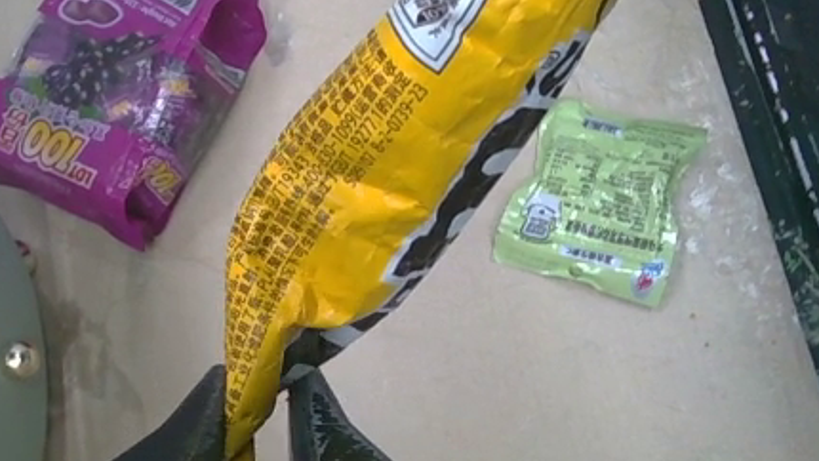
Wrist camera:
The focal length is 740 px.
how wide would u say the small lime-green packet at pixel column 599, row 199 is
[inches] Answer in JSON.
=> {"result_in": 3.0}
For the small lime-green packet at pixel column 599, row 199 and the yellow snack packet at pixel column 410, row 119, whose distance to the camera is larger? Answer in JSON.
=> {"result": "small lime-green packet"}
The purple packet at pixel column 115, row 88 is how far from the camera, in inches? Answer in JSON.
=> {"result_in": 16.9}
